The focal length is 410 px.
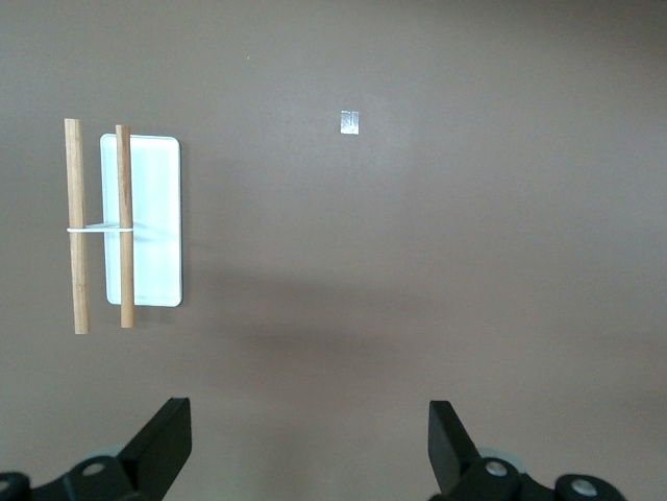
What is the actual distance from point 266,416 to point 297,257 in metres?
0.254

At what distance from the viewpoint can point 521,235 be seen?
585mm

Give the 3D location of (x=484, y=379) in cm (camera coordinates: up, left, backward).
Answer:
(-19.1, -22.6, -61.8)

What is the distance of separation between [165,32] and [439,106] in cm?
38.2

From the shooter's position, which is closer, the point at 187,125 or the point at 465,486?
the point at 465,486

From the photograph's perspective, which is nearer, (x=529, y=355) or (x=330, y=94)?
(x=330, y=94)

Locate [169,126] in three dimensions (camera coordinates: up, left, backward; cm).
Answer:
(17.6, 23.0, -55.2)

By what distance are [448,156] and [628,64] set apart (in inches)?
10.79

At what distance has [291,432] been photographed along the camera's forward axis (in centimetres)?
62.6

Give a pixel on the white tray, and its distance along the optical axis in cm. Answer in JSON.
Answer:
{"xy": [157, 281], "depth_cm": 58.1}

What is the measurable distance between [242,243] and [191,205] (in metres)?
0.089

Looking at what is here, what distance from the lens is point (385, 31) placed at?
1.765 ft

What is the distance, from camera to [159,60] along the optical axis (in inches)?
21.19

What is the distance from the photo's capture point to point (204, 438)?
625 mm

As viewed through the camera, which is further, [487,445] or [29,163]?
[487,445]

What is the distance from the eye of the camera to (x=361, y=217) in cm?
57.6

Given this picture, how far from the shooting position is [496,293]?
59.8 centimetres

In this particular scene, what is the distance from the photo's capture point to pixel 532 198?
577 millimetres
